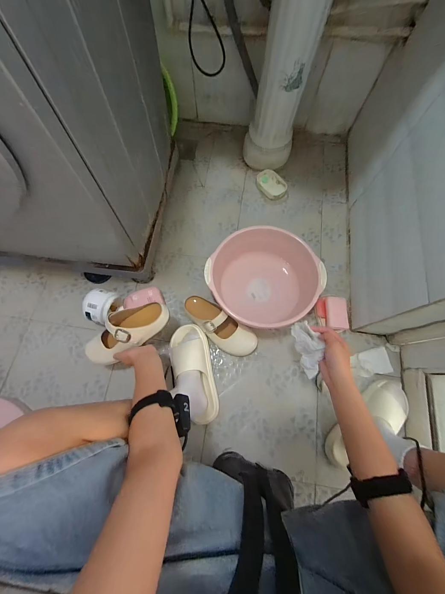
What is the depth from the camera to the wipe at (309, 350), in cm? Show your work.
Edges: (298, 322), (315, 377)
True span across the view ~ 12.8 cm
Apparent span = sqrt((315 - 298)**2 + (377 - 322)**2) = 58 px
Focal length ~ 240 px
Depth = focal length * true span / apparent span = 240 * 12.8 / 58 = 53.0 cm
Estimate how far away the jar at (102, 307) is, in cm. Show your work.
Edges: (82, 307), (122, 307)
True span across the view ~ 12.2 cm
Apparent span = 122 - 82 = 40 px
Depth = focal length * true span / apparent span = 240 * 12.2 / 40 = 73.2 cm
